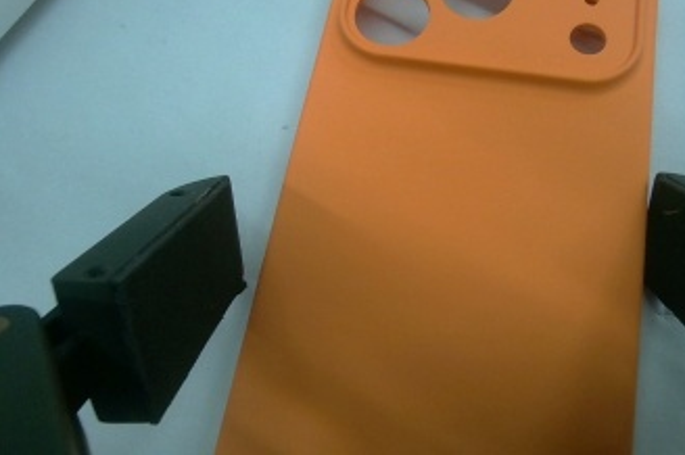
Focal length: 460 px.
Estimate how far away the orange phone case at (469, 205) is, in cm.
9.4
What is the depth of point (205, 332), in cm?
7.9
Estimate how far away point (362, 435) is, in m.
0.08
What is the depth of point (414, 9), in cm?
10.9
